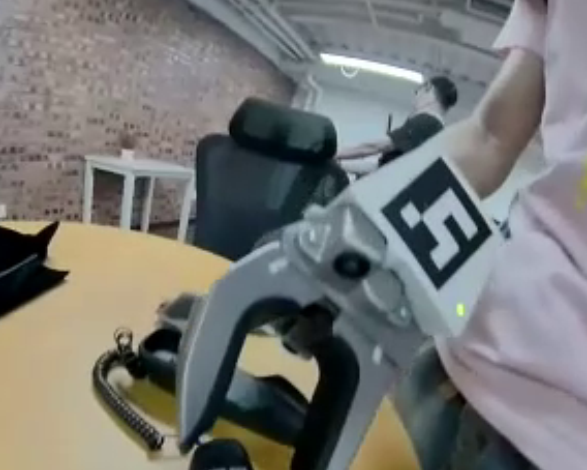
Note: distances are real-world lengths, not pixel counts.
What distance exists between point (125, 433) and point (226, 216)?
876 millimetres

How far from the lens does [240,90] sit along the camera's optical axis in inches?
175.12

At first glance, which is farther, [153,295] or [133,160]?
[133,160]

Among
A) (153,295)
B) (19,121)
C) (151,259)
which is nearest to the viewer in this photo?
(153,295)

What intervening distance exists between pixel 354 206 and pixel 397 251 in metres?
0.030

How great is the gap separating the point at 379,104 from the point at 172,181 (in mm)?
3857

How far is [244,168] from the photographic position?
105.0 centimetres

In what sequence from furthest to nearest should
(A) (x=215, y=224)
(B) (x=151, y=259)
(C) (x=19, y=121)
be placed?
1. (C) (x=19, y=121)
2. (A) (x=215, y=224)
3. (B) (x=151, y=259)

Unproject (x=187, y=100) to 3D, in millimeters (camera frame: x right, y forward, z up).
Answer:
(-1122, 3535, 1592)

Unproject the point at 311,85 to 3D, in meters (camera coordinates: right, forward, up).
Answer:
(0.382, 5.890, 2.682)

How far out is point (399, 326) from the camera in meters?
0.167

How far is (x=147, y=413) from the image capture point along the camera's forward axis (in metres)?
0.241

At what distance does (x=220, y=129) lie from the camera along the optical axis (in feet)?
14.045

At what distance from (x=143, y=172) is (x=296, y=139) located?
1.792 m

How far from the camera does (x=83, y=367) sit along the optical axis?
0.263 meters

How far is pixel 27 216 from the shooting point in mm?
2020

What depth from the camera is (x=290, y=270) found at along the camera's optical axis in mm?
166

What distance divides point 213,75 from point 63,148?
7.197 ft

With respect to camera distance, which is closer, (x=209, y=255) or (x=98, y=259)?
(x=98, y=259)

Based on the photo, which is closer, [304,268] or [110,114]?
[304,268]

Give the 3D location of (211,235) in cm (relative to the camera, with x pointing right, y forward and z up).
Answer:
(-26.8, 104.2, 0.8)

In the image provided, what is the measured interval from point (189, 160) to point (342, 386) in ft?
13.290

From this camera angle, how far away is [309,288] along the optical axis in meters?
0.165
